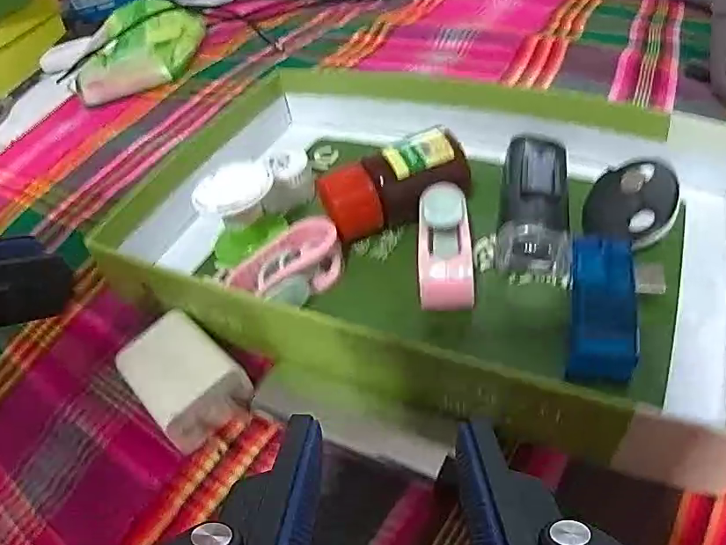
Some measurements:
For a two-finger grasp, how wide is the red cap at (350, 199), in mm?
20
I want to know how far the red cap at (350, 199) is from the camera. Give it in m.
0.198
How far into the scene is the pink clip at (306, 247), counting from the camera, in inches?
7.7
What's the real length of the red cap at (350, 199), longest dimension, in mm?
28
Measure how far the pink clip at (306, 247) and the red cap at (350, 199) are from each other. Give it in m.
0.024
